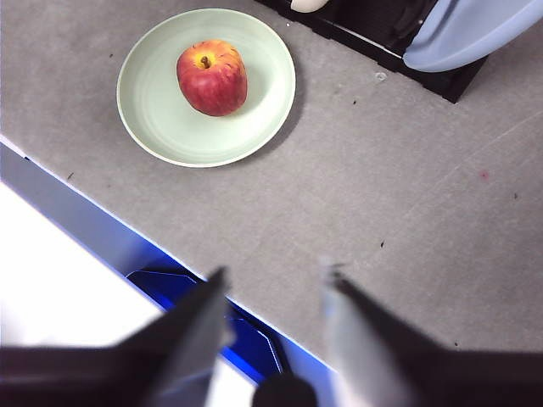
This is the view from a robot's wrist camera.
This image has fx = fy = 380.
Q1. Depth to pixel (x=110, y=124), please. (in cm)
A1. Estimated at 44.3 centimetres.

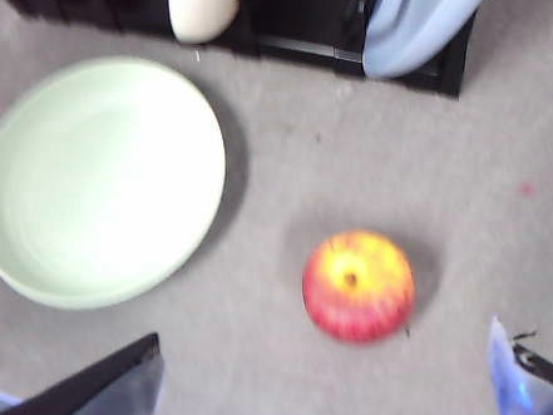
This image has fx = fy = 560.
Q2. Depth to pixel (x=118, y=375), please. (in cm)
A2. Estimated at 10.6 centimetres.

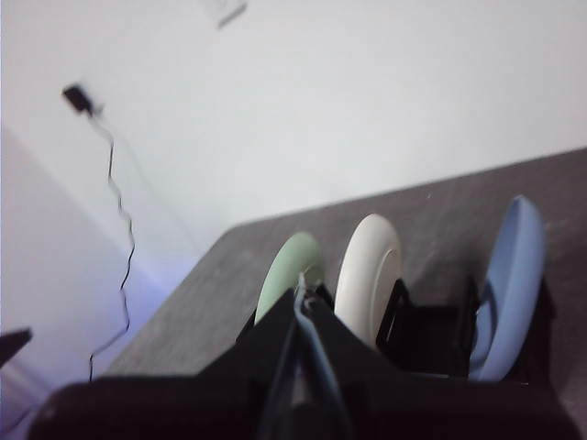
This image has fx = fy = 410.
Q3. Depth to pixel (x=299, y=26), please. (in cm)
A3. Estimated at 75.6 centimetres.

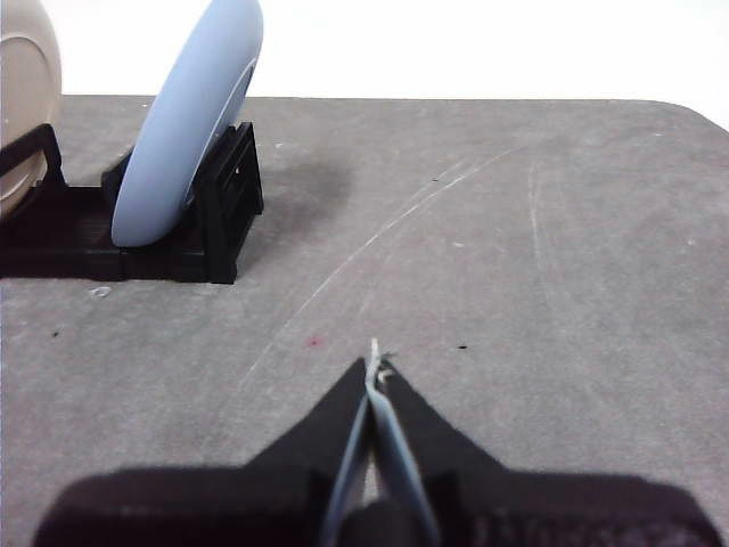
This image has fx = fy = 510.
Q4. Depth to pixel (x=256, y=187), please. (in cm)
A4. Estimated at 44.2 centimetres.

